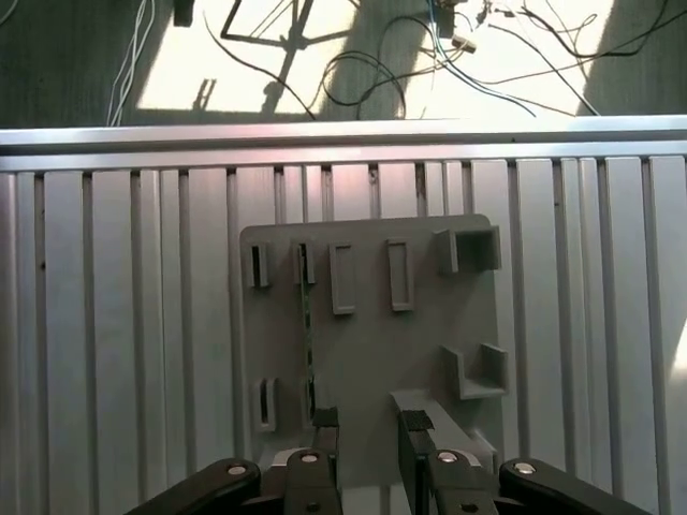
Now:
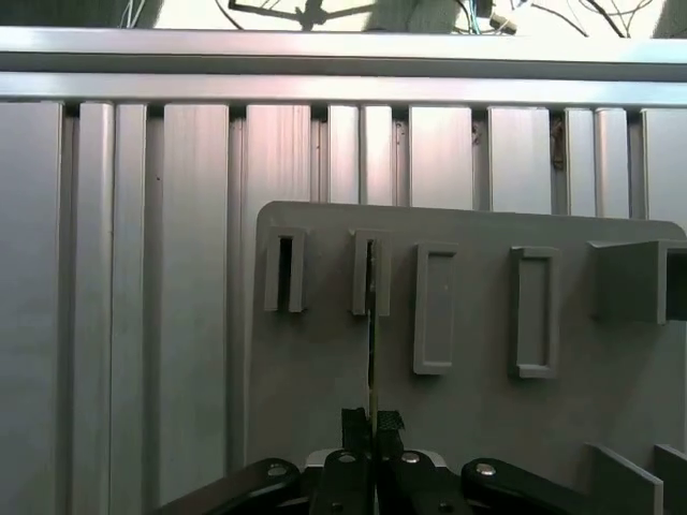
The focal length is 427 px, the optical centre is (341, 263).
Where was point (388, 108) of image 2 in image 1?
[318, 166]
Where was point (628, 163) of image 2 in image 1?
[463, 192]
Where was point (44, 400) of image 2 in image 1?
[127, 341]
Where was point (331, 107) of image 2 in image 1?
[285, 167]
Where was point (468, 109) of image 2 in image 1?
[366, 165]
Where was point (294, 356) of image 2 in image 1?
[268, 311]
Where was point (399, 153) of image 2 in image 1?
[328, 191]
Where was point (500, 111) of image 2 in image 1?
[385, 165]
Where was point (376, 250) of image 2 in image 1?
[306, 248]
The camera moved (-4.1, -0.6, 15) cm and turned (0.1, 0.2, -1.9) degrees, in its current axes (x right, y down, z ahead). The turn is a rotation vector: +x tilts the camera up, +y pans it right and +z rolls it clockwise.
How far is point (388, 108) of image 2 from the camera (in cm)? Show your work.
In image 1: (318, 166)
Lens distortion: small
Corrected for the turn = (318, 166) rotated by (-0.1, -0.2, 1.9) degrees = (320, 166)
Parallax in x = 320 - 388 = -68 px
Pixels from centre = 320 - 341 = -21 px
Depth = (focal length * move right - pixels from centre * move ahead) / parallax = (427 * (-4.1) - (-21) * 15) / (-68) = (-1750.7 - (-315)) / (-68) = -1435.7 / (-68) = 21.1 cm
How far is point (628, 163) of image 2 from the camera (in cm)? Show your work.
In image 1: (463, 192)
Lens distortion: small
Corrected for the turn = (463, 192) rotated by (-0.1, -0.2, 1.9) degrees = (464, 197)
Parallax in x = 464 - 628 = -164 px
Pixels from centre = 464 - 341 = 123 px
Depth = (focal length * move right - pixels from centre * move ahead) / parallax = (427 * (-4.1) - 123 * 15) / (-164) = (-1750.7 - 1845) / (-164) = -3595.7 / (-164) = 21.9 cm
